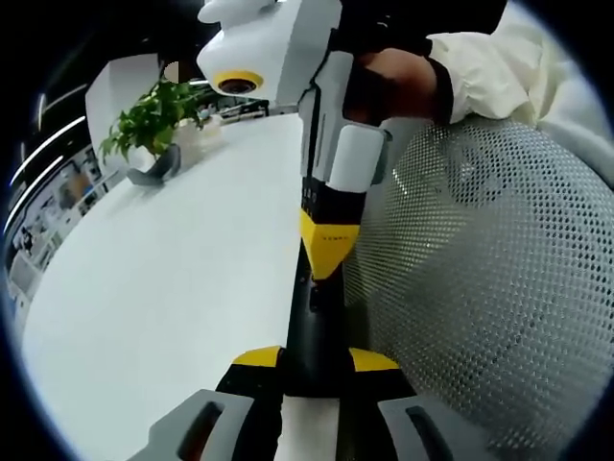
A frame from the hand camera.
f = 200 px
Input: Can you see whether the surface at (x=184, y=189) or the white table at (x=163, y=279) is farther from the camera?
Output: the surface at (x=184, y=189)
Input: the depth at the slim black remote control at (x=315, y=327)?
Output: 113 millimeters
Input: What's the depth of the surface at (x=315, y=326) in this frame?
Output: 114 millimeters
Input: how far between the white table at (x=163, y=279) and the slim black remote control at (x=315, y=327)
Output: 175 millimeters
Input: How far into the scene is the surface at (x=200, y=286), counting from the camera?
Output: 163 millimeters
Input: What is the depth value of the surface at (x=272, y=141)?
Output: 516 millimeters
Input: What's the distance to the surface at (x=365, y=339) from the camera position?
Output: 127 millimeters
